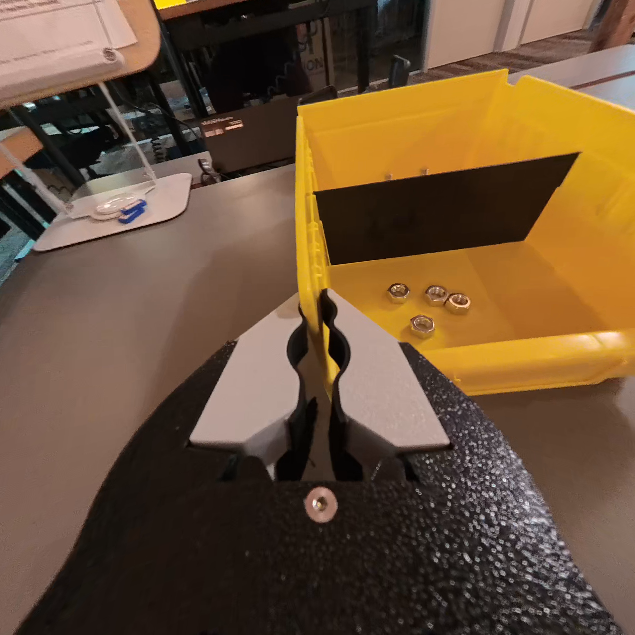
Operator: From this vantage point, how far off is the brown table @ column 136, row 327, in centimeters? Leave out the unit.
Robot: 26.0
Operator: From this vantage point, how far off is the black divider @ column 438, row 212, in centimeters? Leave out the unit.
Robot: 22.1
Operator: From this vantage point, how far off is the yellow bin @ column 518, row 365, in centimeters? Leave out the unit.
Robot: 12.7
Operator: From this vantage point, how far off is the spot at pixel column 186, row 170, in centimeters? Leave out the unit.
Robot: 51.2
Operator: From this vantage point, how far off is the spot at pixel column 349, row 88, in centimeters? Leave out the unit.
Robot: 324.2
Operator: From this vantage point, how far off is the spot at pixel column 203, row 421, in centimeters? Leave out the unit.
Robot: 6.8
